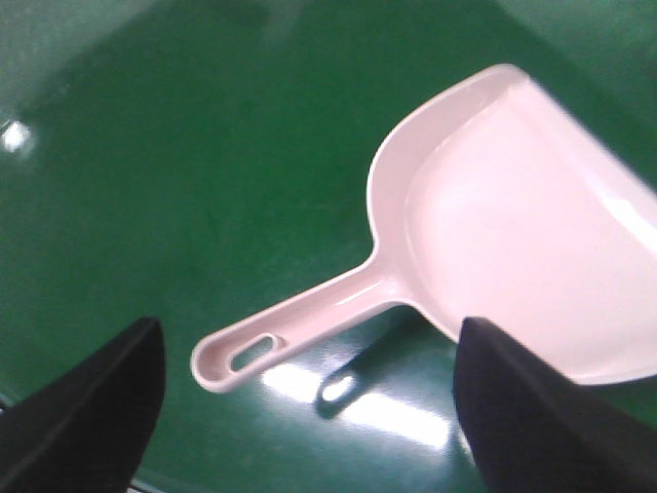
Question: Nearer to camera: the spot at (220, 423), or the spot at (27, 408)? Answer in JSON.
Answer: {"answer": "spot at (27, 408)"}

Question: What is the depth value of the spot at (337, 353)? I need it in inches. Answer in JSON.
Answer: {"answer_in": 13.9}

Question: depth from camera for the spot at (58, 349)
I need it in inches. Answer in JSON.
Answer: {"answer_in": 17.5}

